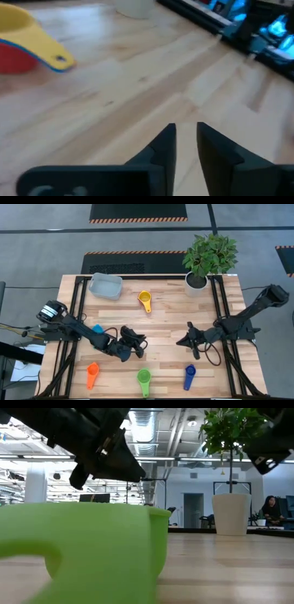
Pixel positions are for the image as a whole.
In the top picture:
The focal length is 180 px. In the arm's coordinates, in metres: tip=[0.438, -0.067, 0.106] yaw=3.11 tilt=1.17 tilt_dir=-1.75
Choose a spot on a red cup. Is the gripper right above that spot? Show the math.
Red cup: pixel (9, 58)
Going straight down, the gripper lands at: (143, 193)
Offset right in the picture ≈ -0.192 m
Offset up in the picture ≈ 0.128 m
Picture right, in the arm's axes = (cos(yaw), sin(yaw)) = (cos(3.11), sin(3.11)) = (-1.000, 0.032)
Picture up, in the arm's axes = (-sin(yaw), cos(yaw)) = (-0.032, -1.000)
Move = offset right · picture right + offset up · picture up = -0.192 · (-1.000, 0.032) + 0.128 · (-0.032, -1.000) = (0.188, -0.134) m
Target = tip + move = (0.438, -0.067) + (0.188, -0.134) = (0.626, -0.201) m
Distance to move = √(0.188² + (-0.134)²) = 0.231 m
Lined up (within 0.02 m)? 0.231 ≥ 0.02, so no
